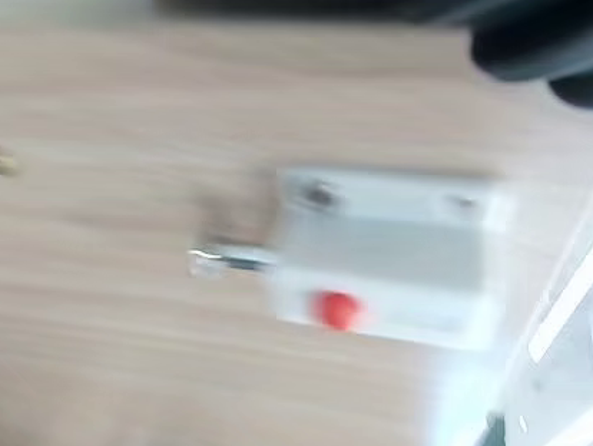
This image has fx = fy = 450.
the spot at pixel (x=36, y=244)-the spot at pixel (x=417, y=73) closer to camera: The spot at pixel (x=417, y=73)
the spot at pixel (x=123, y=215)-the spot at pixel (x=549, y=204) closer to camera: The spot at pixel (x=549, y=204)
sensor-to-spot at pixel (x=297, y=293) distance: 0.113 meters
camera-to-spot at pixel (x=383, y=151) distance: 0.099 meters
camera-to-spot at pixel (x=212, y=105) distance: 0.103 meters
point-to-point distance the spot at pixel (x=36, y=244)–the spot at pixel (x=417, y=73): 0.141 meters
